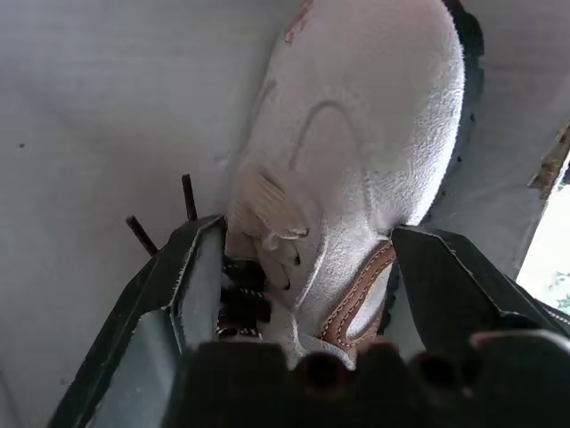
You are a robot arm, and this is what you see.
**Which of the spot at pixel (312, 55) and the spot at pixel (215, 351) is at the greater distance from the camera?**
The spot at pixel (312, 55).

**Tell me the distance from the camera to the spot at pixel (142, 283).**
68 mm.

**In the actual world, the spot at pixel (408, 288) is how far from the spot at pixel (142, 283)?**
64 mm.

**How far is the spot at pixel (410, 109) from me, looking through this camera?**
81 mm.

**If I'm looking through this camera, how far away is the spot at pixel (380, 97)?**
82 mm.

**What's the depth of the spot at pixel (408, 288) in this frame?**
91 mm.

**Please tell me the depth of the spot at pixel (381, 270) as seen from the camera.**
99 mm.

